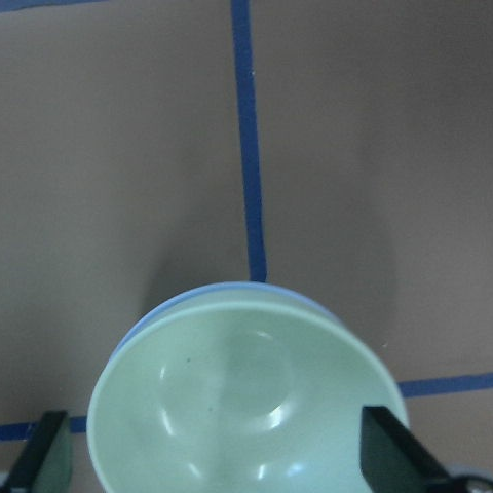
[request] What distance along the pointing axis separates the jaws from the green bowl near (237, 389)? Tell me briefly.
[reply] The green bowl is 10.7 centimetres ahead.
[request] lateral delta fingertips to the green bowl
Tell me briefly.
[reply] It's 2.2 centimetres to the right.
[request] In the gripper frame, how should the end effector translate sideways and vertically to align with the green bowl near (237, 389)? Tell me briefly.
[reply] You'd move 2.2 centimetres to the right and 3.6 centimetres down.
